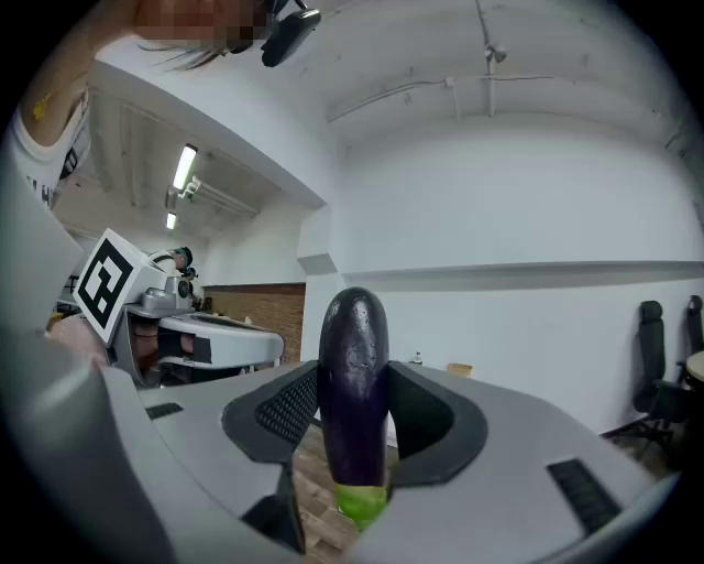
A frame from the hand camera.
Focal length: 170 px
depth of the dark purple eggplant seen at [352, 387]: 4 in
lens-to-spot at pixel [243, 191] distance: 112 in
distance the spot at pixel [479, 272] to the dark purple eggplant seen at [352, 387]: 55 in
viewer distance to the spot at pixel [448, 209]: 46 in
